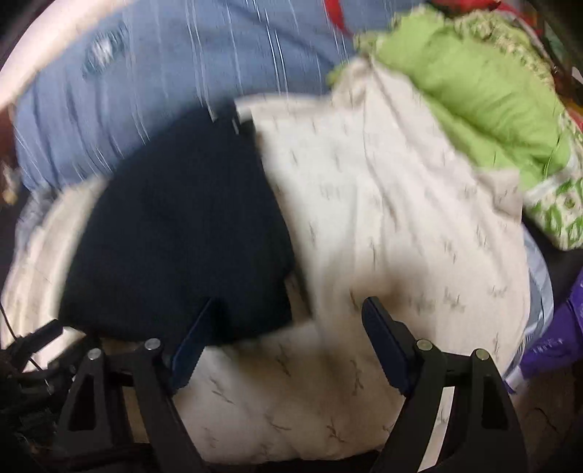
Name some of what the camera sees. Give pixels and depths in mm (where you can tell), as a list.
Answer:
- green cloth (474, 91)
- dark folded garment (182, 233): 149 mm
- blue striped bedding (175, 73): 326 mm
- cream printed cover (383, 218): 199 mm

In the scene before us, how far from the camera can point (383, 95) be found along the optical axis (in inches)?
10.47

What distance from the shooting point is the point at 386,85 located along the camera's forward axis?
0.26 m

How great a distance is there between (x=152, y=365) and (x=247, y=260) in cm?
8.5

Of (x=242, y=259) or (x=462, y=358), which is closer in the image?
(x=462, y=358)

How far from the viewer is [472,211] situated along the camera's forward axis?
0.580 ft

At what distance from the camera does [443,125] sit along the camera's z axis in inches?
8.73

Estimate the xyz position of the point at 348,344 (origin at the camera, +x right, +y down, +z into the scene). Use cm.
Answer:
(4.4, 7.7, 14.8)

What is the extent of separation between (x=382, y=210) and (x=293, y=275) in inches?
4.22

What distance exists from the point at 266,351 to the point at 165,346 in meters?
0.10

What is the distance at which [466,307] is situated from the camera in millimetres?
144

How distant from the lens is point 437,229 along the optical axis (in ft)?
0.60

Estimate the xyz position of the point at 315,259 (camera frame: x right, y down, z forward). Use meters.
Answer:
(0.022, 0.016, 0.185)

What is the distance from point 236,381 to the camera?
0.14 metres

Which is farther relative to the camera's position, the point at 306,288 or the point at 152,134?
the point at 152,134

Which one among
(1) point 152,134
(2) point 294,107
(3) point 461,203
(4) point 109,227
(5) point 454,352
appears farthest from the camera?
(1) point 152,134

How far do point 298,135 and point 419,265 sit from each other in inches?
9.33

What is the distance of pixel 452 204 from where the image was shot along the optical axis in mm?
191
